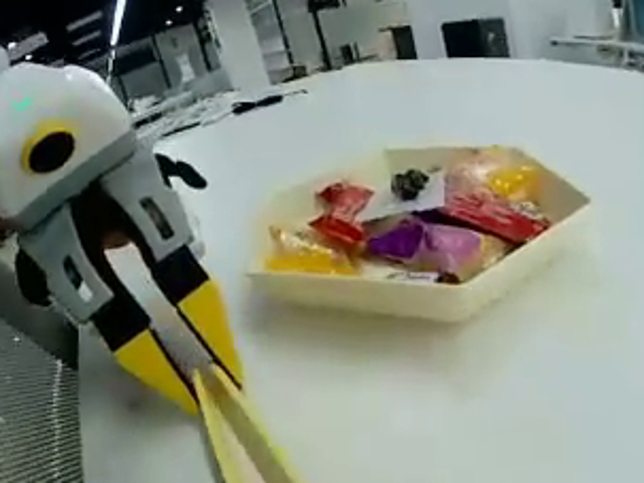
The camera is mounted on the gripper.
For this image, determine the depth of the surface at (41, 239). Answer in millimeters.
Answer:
194 mm.
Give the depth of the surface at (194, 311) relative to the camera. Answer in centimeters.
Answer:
20.0 cm.
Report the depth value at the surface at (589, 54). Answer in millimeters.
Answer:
2458 mm.
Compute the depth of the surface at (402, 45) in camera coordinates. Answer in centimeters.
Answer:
354.6 cm.
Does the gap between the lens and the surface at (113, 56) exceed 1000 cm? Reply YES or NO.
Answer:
NO.
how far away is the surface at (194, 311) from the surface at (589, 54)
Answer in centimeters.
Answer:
321.6 cm.
